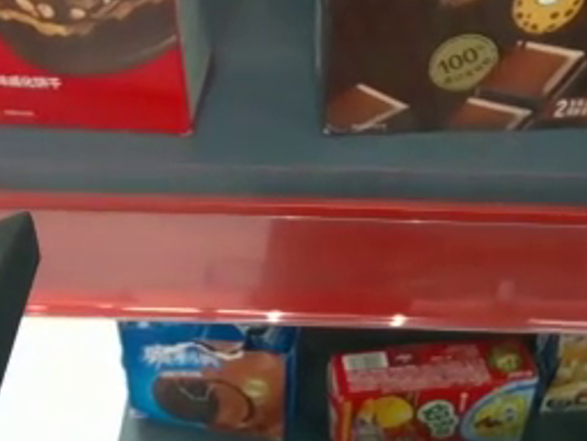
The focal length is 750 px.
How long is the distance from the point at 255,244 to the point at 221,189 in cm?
2.0

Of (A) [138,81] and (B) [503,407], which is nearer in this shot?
(A) [138,81]

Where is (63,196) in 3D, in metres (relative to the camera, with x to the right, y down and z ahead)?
(-0.069, -0.007, 0.223)

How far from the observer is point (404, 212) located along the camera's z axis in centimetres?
21.7

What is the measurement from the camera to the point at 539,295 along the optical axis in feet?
0.751

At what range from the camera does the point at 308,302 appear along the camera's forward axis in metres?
0.231

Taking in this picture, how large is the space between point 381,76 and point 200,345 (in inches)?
14.22

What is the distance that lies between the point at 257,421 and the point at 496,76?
0.415m

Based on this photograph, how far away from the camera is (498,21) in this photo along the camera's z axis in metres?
0.209

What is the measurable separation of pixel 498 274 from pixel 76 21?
141 millimetres

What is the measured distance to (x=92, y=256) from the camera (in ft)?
0.740

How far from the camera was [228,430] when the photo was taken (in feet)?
1.924

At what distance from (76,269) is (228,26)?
4.24 inches

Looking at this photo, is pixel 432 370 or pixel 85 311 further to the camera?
pixel 432 370

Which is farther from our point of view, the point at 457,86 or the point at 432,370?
the point at 432,370

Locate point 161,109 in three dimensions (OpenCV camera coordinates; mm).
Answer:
(-40, -34, 231)

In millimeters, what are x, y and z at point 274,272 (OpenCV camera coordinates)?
(-6, 16, 227)

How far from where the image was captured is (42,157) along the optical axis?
0.749 ft

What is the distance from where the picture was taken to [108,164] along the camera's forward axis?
22.6 centimetres

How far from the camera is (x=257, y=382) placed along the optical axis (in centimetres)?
55.4

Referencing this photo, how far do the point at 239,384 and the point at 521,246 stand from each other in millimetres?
372
